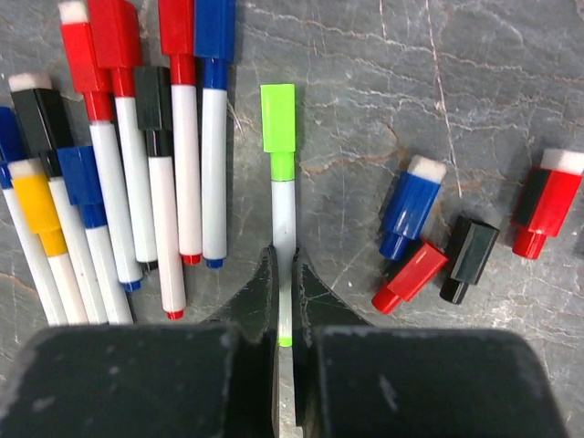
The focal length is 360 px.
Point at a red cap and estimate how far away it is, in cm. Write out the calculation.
Location: (114, 18)
Edges: (95, 50), (139, 43)
Size in pixels = √((139 - 95)² + (50 - 43)²) = 45 px
Real size ≈ 1.5 cm
Depth = focal length × real size / size in pixels = 360 × 1.5 / 45 = 12.0 cm
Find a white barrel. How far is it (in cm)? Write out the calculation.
Location: (134, 155)
Edges: (126, 97), (148, 261)
Size in pixels = √((148 - 126)² + (261 - 97)²) = 165 px
Real size ≈ 6.6 cm
Depth = focal length × real size / size in pixels = 360 × 6.6 / 165 = 14.4 cm
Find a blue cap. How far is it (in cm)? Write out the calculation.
Location: (76, 160)
Edges: (74, 147), (90, 228)
Size in pixels = √((90 - 74)² + (228 - 147)²) = 83 px
Real size ≈ 3.3 cm
Depth = focal length × real size / size in pixels = 360 × 3.3 / 83 = 14.3 cm
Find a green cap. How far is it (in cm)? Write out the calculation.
Location: (278, 118)
Edges: (277, 85), (279, 180)
Size in pixels = √((279 - 277)² + (180 - 85)²) = 95 px
Real size ≈ 3.4 cm
Depth = focal length × real size / size in pixels = 360 × 3.4 / 95 = 12.9 cm
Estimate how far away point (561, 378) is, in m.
0.15
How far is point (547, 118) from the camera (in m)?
0.13
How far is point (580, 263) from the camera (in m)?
0.14
